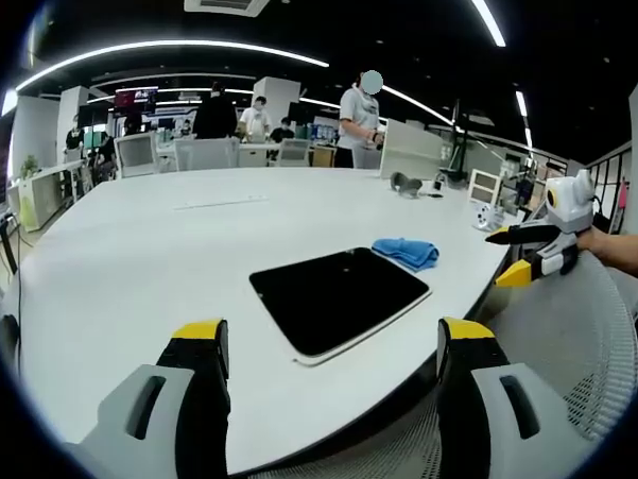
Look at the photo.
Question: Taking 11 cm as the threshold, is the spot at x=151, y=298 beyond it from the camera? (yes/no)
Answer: Yes.

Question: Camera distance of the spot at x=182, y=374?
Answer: Around 5.9 cm.

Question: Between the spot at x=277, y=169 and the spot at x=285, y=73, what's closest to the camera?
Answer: The spot at x=277, y=169.

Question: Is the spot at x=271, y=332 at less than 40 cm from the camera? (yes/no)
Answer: Yes.

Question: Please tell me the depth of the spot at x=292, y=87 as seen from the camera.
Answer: Around 544.8 cm.

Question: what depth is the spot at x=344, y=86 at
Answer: Around 528.2 cm.

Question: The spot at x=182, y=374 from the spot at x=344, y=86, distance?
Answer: Around 683.4 cm.

